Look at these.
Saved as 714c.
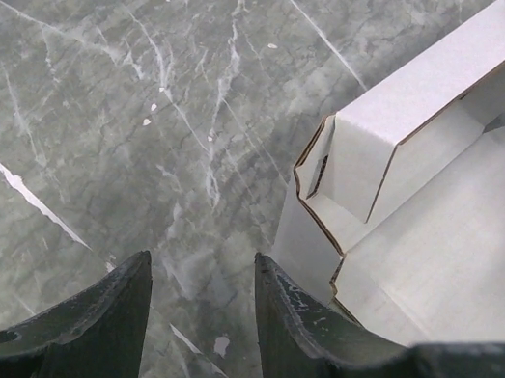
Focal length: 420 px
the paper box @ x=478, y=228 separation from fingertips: 15cm.
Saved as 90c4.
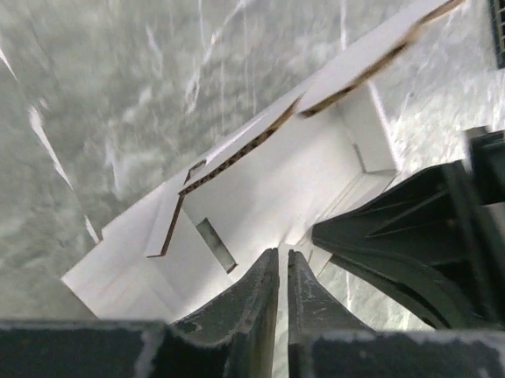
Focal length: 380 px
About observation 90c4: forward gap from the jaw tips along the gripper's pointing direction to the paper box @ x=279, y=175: 7cm.
